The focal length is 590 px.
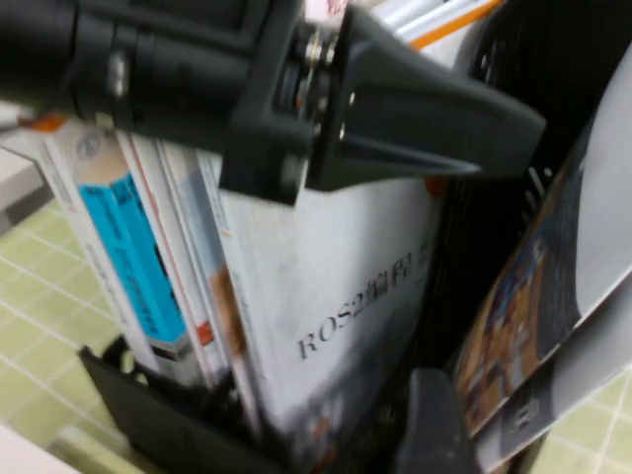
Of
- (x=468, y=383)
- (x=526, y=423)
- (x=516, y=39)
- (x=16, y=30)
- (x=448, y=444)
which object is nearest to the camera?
(x=448, y=444)

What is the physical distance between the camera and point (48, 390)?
0.500m

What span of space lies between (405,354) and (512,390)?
0.616ft

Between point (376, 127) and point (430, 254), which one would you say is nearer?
point (376, 127)

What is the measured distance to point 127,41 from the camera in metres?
0.174

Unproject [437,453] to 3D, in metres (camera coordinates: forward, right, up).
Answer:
(0.082, 0.018, -0.029)

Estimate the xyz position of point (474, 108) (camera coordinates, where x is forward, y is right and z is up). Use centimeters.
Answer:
(18.9, 5.2, 4.3)

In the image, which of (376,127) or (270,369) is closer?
(376,127)

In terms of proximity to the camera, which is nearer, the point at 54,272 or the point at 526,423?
the point at 526,423

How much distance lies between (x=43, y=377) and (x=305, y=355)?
285 mm

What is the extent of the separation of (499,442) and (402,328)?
16.7cm

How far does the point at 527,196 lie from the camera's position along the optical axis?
0.435 meters

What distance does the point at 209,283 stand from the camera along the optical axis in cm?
30.4

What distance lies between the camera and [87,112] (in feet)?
0.607

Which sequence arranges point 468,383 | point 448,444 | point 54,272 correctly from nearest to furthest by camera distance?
point 448,444
point 468,383
point 54,272

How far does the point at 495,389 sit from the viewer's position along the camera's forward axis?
25.4cm

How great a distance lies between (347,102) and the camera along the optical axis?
181 mm

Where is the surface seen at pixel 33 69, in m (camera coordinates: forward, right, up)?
(0.174, -0.080, 0.051)

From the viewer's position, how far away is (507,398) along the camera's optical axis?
23.9cm

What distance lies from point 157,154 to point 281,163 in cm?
12.7

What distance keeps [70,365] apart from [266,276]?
0.309 m

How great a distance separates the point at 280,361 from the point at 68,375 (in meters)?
0.267

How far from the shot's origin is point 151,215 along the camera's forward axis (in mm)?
285
